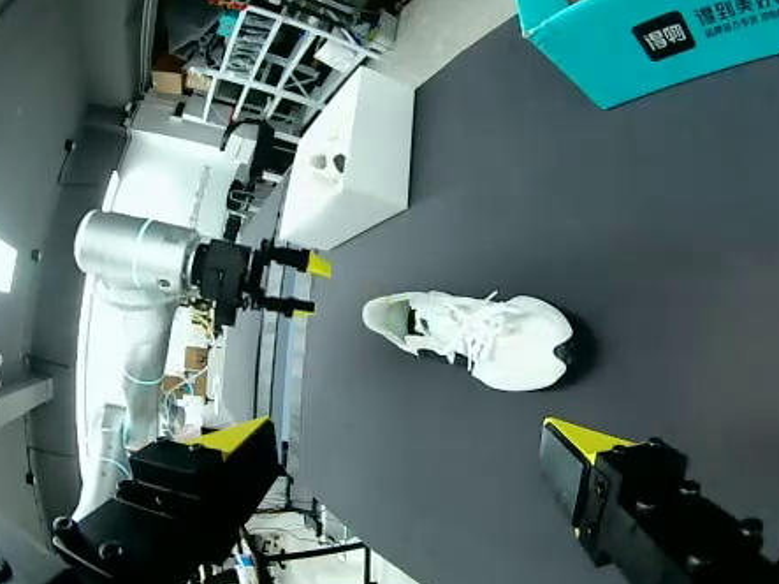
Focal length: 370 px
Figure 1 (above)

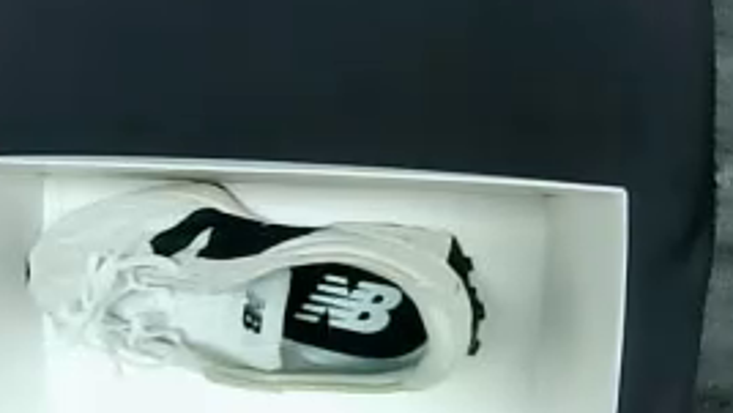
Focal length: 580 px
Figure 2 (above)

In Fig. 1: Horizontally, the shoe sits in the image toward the right.
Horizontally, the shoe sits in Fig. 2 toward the left.
